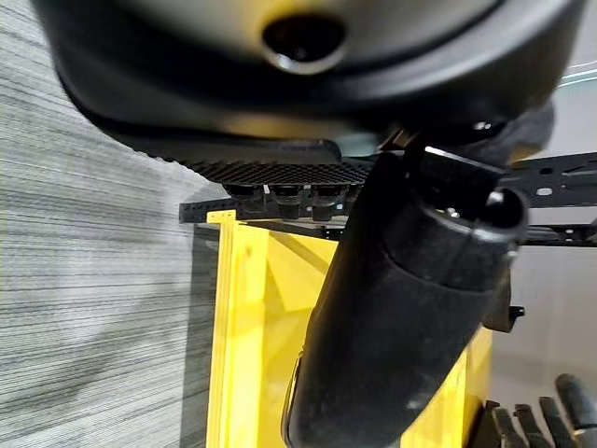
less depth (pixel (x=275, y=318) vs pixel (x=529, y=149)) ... pixel (x=529, y=149)
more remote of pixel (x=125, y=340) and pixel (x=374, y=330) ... pixel (x=125, y=340)
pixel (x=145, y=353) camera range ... 628 millimetres
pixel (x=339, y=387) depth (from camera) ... 83 millimetres
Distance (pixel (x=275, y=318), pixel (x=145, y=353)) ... 298 millimetres
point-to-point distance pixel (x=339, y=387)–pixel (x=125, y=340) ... 676 millimetres
